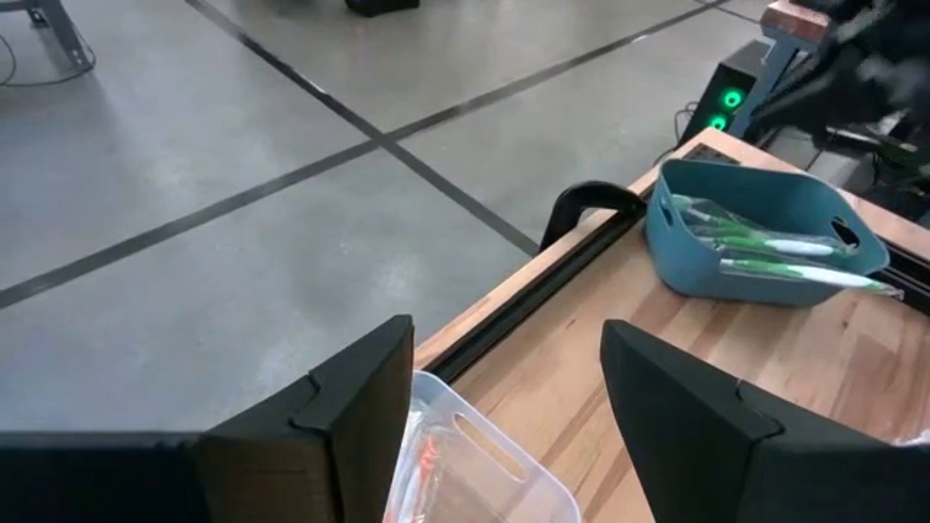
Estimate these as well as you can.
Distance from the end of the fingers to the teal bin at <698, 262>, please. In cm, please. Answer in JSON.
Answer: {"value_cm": 39}
